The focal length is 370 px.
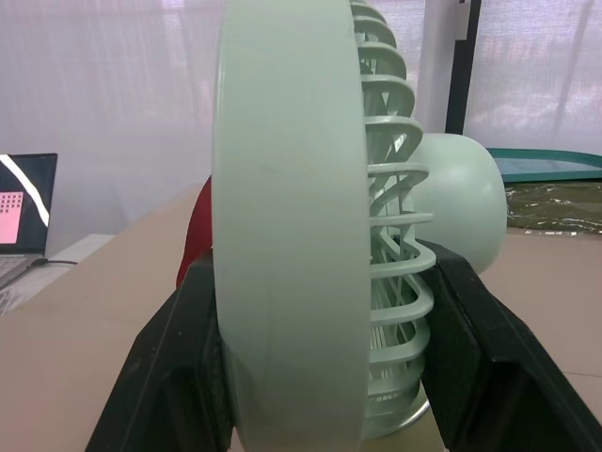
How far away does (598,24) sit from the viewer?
0.67 m

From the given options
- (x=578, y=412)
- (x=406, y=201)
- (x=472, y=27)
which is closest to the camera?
(x=578, y=412)

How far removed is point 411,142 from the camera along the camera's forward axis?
0.258 ft

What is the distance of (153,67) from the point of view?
0.80 m

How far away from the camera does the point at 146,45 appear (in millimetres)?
781

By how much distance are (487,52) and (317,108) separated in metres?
0.82

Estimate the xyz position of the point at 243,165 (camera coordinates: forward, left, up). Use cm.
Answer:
(6.0, 1.0, 1.0)

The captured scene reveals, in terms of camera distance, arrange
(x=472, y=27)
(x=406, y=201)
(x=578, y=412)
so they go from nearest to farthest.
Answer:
(x=578, y=412) → (x=406, y=201) → (x=472, y=27)

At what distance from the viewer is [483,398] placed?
59mm

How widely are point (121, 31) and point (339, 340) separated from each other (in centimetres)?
92.9

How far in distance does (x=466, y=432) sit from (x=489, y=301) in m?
0.02

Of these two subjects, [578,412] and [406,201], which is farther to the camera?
[406,201]

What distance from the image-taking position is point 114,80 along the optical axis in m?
0.82

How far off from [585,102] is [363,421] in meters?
0.91

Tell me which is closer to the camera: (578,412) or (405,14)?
(578,412)

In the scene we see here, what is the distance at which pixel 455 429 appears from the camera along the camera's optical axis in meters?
0.06

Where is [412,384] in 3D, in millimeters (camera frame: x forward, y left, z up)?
(72, -22, -31)

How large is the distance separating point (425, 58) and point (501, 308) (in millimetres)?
768

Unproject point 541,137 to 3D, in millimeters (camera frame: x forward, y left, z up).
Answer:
(757, -502, 190)

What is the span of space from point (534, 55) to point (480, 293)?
844mm

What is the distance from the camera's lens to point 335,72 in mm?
65

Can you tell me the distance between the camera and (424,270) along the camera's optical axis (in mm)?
75

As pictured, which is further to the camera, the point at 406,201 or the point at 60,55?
the point at 60,55
